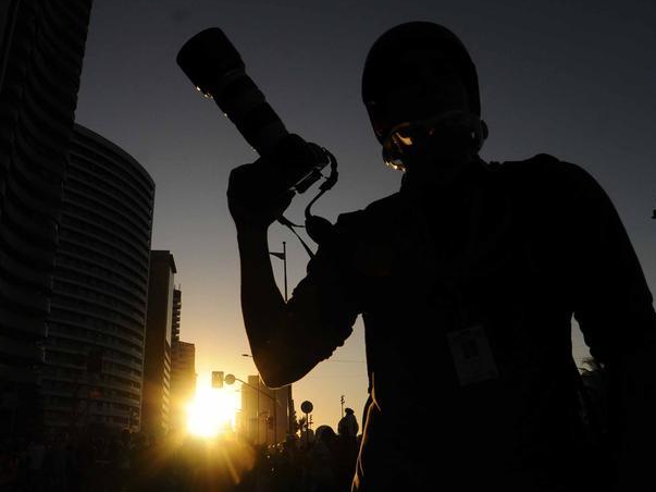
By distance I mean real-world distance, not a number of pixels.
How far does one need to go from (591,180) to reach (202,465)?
11.7m

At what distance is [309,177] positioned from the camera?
155 centimetres

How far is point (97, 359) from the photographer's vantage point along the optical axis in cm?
4519

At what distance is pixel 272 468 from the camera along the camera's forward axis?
20.2 m

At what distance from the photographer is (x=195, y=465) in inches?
456

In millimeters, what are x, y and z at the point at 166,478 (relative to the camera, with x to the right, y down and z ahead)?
(-3038, 4376, 11711)

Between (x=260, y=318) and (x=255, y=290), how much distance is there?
2.8 inches

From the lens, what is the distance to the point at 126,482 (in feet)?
61.4

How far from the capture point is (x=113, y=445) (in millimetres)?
21805

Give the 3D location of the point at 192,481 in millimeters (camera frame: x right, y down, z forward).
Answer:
(-2527, 4372, 11526)

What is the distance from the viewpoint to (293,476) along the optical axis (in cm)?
1743

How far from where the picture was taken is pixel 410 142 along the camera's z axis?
1.45 m

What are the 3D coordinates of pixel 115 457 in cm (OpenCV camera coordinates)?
(-702, 699, 2056)

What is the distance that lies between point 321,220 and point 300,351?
327mm

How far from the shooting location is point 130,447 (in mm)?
20414

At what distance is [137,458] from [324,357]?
58.7 feet
